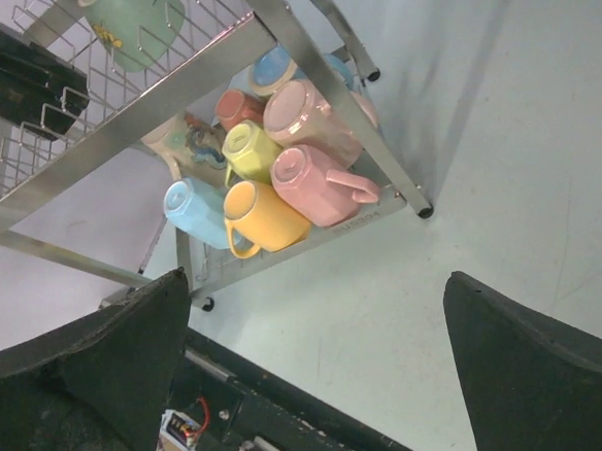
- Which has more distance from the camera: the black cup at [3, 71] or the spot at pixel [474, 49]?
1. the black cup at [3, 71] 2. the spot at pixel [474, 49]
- 2
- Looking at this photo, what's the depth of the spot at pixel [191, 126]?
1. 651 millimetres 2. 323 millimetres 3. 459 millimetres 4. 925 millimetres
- 1
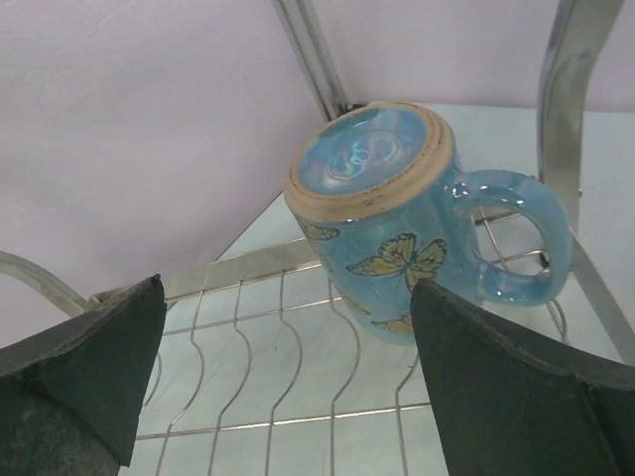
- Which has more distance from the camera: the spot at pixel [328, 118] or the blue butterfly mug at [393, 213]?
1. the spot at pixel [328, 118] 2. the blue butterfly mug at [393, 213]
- 1
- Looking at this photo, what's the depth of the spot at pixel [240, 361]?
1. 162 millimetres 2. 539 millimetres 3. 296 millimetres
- 3
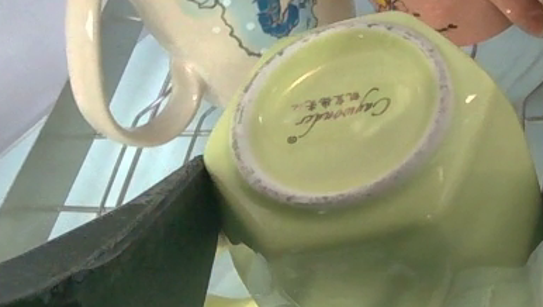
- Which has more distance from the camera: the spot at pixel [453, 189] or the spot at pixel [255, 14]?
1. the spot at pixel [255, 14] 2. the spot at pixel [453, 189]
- 1
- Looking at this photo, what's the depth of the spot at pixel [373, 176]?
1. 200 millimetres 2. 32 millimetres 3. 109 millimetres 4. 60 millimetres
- 3
